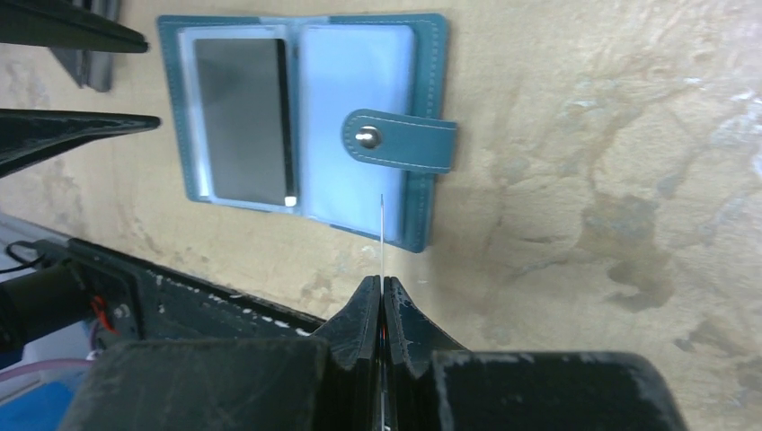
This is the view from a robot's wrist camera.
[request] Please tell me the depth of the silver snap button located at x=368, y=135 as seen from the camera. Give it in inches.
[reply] 6.2 in
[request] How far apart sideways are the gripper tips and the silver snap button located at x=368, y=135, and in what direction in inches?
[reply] 0.2 in left
